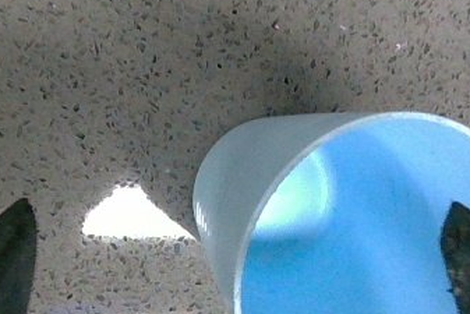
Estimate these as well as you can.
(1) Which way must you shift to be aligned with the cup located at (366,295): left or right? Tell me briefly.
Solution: Right for the cup located at (366,295).
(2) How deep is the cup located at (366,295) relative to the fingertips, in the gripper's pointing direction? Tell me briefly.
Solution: 39 millimeters ahead.
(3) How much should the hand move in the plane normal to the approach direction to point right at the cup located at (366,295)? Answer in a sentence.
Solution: Move the gripper 44 millimeters to the right and 61 millimeters down.
